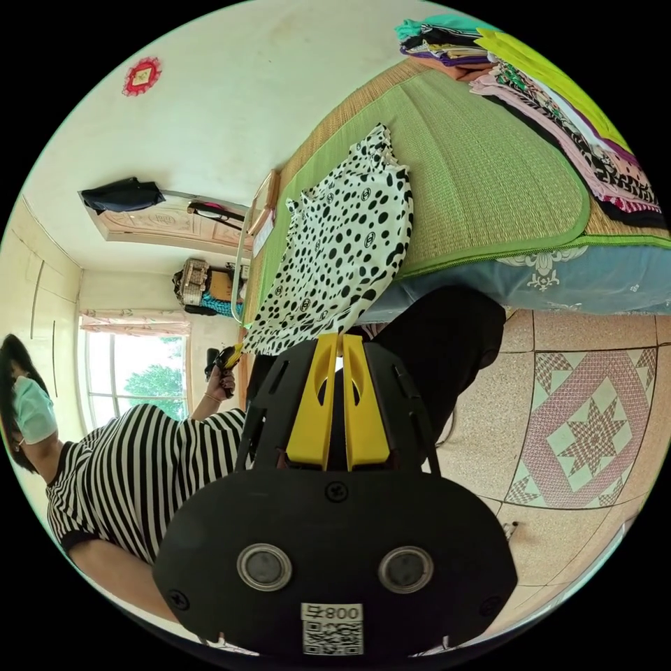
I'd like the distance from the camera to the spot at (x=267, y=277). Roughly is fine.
approx. 97 centimeters
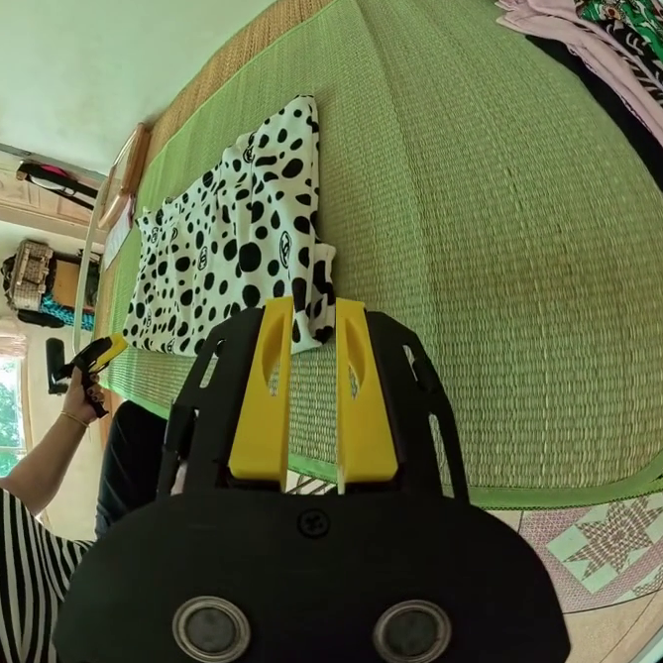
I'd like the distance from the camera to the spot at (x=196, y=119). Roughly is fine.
approx. 55 centimeters
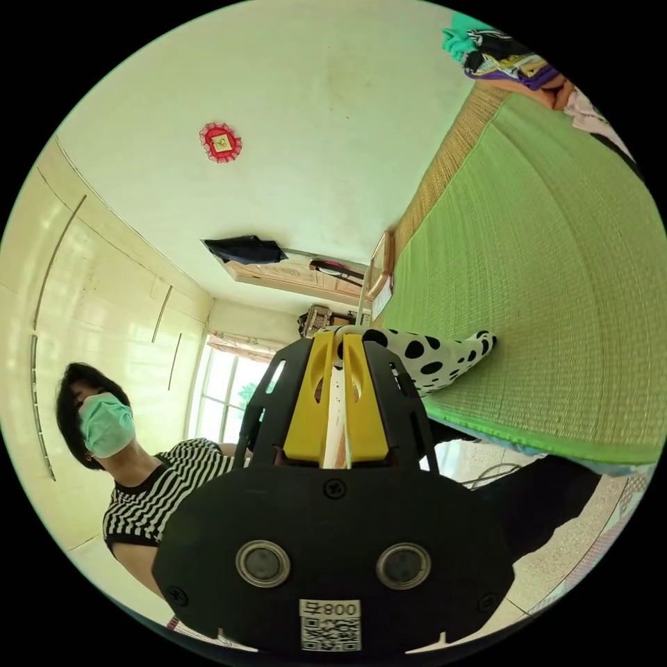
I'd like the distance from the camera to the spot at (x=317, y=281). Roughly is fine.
approx. 241 centimeters
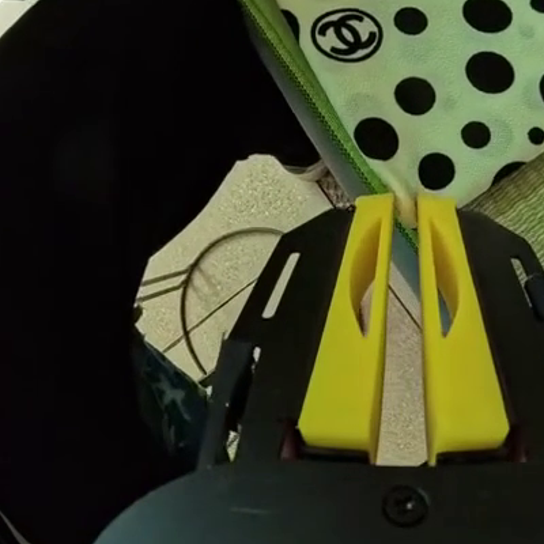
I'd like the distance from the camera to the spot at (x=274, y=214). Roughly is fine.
approx. 96 centimeters
